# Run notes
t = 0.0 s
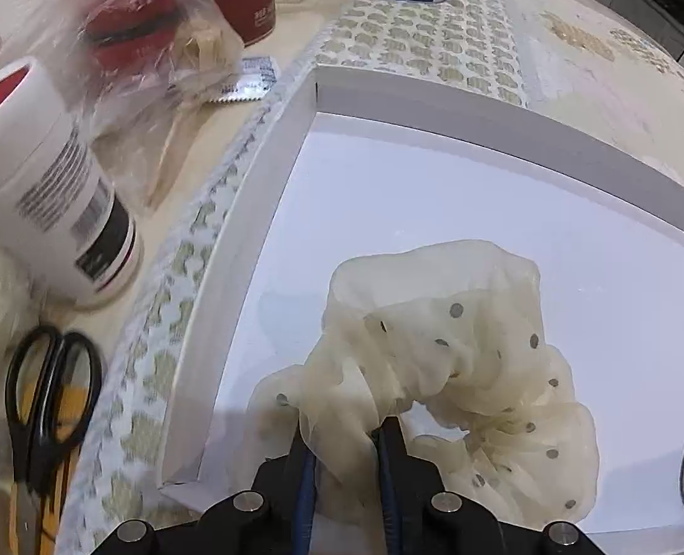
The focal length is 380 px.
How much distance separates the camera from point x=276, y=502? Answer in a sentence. I'd say 0.072 m.
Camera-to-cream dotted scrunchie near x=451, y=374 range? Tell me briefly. Approximately 0.109 m.
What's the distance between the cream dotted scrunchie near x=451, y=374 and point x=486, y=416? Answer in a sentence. I'd say 0.018 m.
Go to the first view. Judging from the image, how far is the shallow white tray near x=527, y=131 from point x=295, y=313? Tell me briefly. Somewhere around 0.161 m.
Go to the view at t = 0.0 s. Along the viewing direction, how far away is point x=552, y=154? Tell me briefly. Depth: 0.193 m.
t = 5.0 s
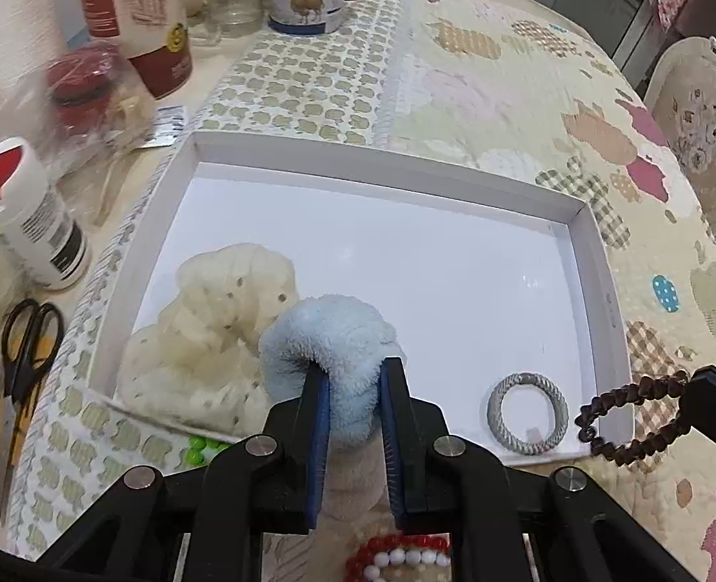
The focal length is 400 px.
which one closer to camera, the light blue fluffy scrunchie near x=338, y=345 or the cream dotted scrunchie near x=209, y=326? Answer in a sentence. That would be the light blue fluffy scrunchie.
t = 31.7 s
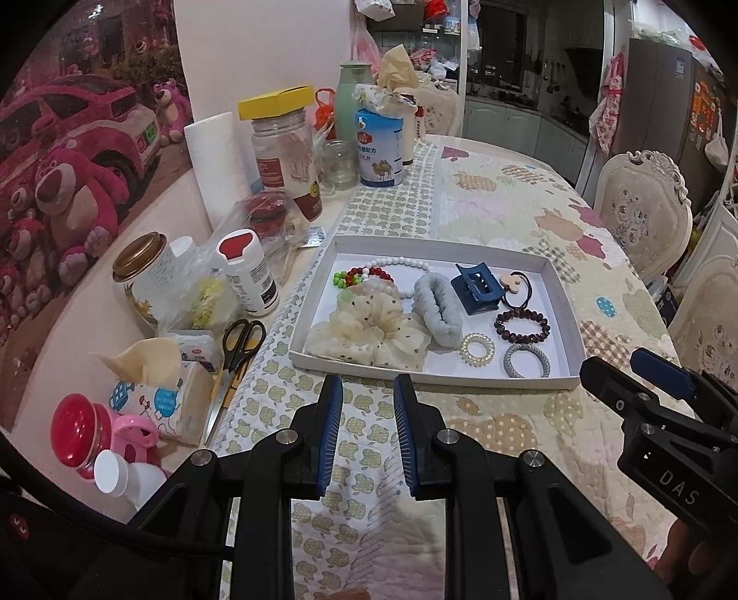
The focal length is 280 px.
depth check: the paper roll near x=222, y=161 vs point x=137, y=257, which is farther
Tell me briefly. the paper roll near x=222, y=161
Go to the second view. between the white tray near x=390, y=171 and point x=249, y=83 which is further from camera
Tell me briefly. Point x=249, y=83, by depth.
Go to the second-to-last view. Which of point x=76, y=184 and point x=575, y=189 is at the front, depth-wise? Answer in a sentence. It looks like point x=76, y=184 is nearer.
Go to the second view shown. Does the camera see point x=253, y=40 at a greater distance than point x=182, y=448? Yes
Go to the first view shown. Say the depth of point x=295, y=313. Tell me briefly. Roughly 0.152 m.
